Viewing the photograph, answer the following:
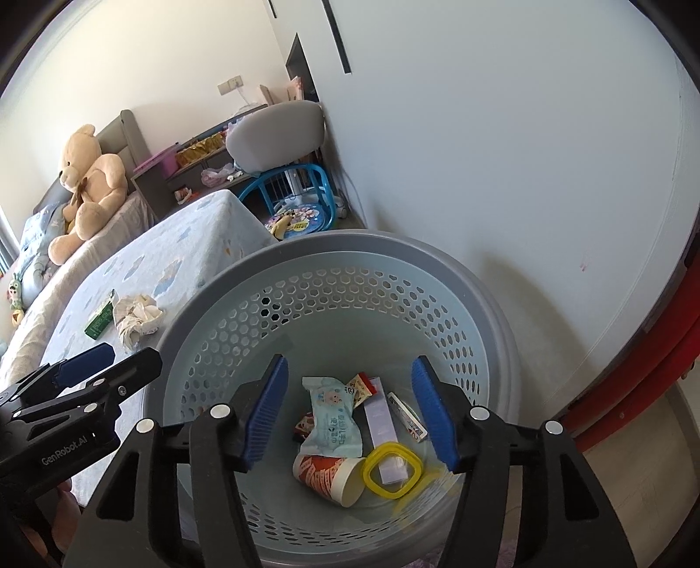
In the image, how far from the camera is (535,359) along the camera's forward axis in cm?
20.9

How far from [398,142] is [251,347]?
1.130ft

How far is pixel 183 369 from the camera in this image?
0.632 ft

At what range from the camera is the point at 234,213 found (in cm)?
50.1

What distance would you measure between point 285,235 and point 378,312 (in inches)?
25.85

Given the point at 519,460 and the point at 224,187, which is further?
the point at 224,187

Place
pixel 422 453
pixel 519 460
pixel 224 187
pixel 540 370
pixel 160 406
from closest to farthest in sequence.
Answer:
pixel 519 460 → pixel 160 406 → pixel 540 370 → pixel 422 453 → pixel 224 187

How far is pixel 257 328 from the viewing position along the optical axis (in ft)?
0.891

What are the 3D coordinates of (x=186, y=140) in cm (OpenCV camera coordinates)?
(-117.2, -108.5, 142.2)

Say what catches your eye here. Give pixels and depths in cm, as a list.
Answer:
- gray trash basket (350, 244): 23.9 cm

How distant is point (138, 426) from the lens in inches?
2.24

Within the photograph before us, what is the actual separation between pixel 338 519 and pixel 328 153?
120.2 centimetres

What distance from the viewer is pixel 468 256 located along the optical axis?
29.2 centimetres

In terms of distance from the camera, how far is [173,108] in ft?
4.060

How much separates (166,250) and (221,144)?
4.651 feet

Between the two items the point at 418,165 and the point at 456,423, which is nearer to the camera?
the point at 456,423

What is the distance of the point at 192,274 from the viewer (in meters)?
0.315

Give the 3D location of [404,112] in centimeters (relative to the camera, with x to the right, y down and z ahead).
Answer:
(7.0, -23.3, 28.5)
